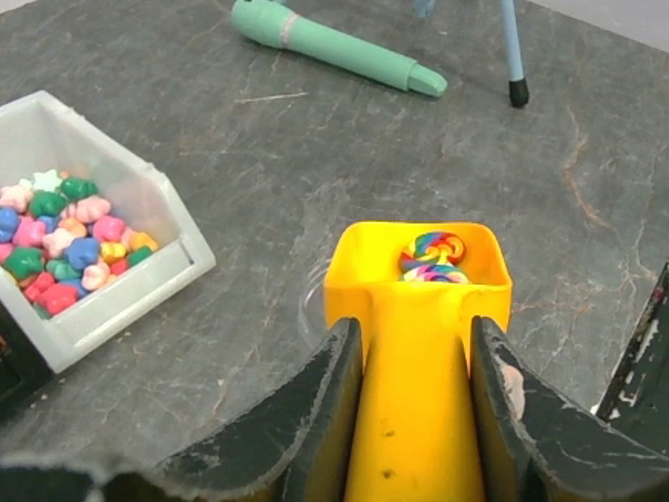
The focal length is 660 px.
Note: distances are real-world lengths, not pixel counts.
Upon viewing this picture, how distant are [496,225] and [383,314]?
1.275ft

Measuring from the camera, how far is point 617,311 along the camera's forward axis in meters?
0.47

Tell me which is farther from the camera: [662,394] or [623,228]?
[623,228]

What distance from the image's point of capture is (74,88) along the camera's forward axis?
650mm

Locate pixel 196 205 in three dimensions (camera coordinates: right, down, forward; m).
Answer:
(-0.107, -0.036, 0.544)

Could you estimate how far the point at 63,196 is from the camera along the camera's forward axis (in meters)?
0.51

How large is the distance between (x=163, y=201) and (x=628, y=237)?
0.36 meters

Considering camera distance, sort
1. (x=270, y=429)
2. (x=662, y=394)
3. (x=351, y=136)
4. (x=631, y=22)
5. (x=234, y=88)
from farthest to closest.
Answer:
(x=631, y=22)
(x=234, y=88)
(x=351, y=136)
(x=662, y=394)
(x=270, y=429)

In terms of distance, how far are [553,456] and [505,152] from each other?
55.7cm

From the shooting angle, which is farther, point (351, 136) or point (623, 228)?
point (351, 136)

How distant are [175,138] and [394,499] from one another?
0.53 meters

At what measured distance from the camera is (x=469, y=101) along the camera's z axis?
25.72 inches

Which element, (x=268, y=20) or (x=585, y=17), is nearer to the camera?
(x=268, y=20)

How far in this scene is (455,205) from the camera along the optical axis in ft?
1.80

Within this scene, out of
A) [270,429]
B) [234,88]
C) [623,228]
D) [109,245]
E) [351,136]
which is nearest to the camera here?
[270,429]

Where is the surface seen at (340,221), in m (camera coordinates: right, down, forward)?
(0.007, -0.024, 0.534)

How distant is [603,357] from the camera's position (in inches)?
17.52

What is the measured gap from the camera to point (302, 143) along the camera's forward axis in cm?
60.1

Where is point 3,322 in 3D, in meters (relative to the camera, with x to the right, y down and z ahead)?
(-0.180, 0.039, 0.391)

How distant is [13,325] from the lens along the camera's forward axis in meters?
0.39

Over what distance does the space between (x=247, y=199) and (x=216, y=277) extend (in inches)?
3.32

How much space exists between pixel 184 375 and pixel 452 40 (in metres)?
0.49

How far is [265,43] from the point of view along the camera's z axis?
0.70 metres
